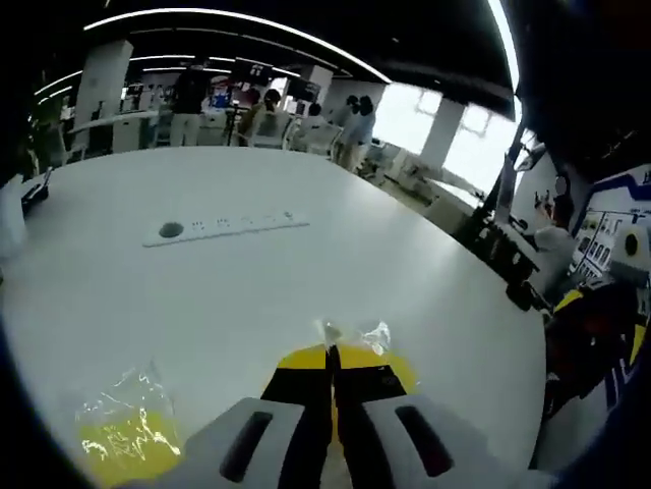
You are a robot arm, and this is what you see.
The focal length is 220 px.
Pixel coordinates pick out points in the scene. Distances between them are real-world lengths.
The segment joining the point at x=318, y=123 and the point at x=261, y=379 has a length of 2.969 m.
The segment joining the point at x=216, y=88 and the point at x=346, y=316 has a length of 6.255 m.
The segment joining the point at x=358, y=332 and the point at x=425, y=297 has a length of 0.151 m.
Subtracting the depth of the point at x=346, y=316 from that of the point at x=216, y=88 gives 3.654 m.
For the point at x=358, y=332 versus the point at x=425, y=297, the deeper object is the point at x=425, y=297.
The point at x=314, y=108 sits 2.637 m from the camera.
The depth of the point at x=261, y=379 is 0.151 m.
